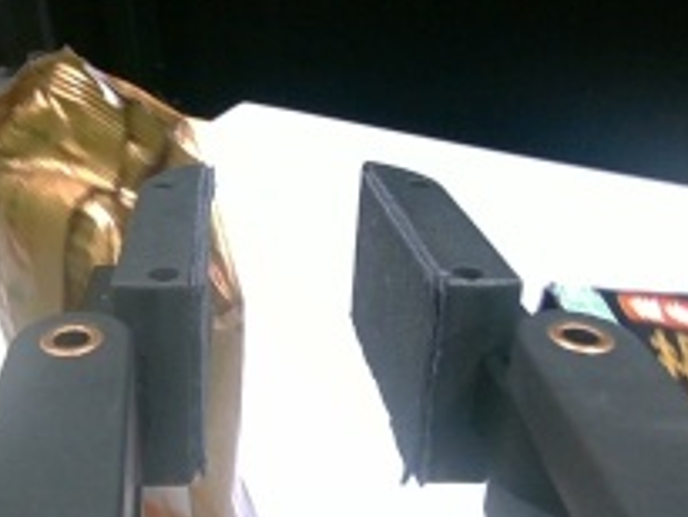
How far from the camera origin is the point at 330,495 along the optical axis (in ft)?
0.913

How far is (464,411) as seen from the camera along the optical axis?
87mm

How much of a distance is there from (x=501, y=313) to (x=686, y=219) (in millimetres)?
398

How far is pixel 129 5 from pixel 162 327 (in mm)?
1370

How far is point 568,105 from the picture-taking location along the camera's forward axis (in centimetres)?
109.0

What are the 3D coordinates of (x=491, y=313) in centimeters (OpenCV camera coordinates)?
(1.6, 0.6, 8.4)

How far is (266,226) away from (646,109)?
0.774 metres

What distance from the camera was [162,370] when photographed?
82 millimetres

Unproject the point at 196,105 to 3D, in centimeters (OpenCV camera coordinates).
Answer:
(-30.7, -31.6, 147.5)

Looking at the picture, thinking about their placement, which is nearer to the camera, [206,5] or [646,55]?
[646,55]

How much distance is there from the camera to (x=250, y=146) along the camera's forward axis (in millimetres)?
520

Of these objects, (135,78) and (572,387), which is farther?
(135,78)

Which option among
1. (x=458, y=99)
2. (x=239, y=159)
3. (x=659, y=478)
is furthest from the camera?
(x=458, y=99)

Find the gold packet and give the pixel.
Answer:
(45,162)

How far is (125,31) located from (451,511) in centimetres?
127.6

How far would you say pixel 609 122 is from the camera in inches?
42.21

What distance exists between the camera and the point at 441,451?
0.089 meters

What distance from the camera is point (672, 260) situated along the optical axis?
41.2 centimetres
